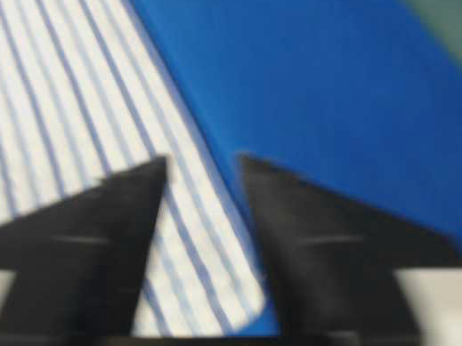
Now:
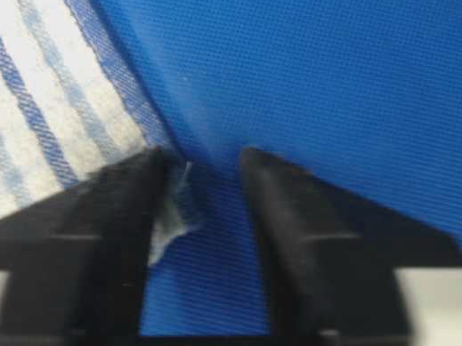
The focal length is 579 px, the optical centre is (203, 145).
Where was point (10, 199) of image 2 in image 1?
[192, 288]
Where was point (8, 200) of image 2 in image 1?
[191, 288]
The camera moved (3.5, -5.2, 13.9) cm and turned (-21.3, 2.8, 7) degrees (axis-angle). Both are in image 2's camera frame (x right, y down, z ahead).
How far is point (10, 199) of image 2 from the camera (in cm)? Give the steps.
Match in image 1: (192, 288)
Lens distortion: small
Corrected for the turn = (192, 288) rotated by (21.3, -2.8, -7) degrees = (168, 72)
Disparity in x = 168 − 10 = 158 px
Pixels from centre = 168 − 203 = -35 px
Depth = (focal length × move right − pixels from centre × move ahead) ÷ disparity = (579 × 3.5 − (-35) × 13.9) ÷ 158 = (2026.5 − (-486.5)) ÷ 158 = 2513 ÷ 158 = 15.9 cm
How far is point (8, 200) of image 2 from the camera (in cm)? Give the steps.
Match in image 1: (191, 288)
Lens distortion: small
Corrected for the turn = (191, 288) rotated by (21.3, -2.8, -7) degrees = (167, 72)
Disparity in x = 167 − 8 = 159 px
Pixels from centre = 167 − 203 = -36 px
Depth = (focal length × move right − pixels from centre × move ahead) ÷ disparity = (579 × 3.5 − (-36) × 13.9) ÷ 159 = (2026.5 − (-500.4)) ÷ 159 = 2526.9 ÷ 159 = 15.9 cm
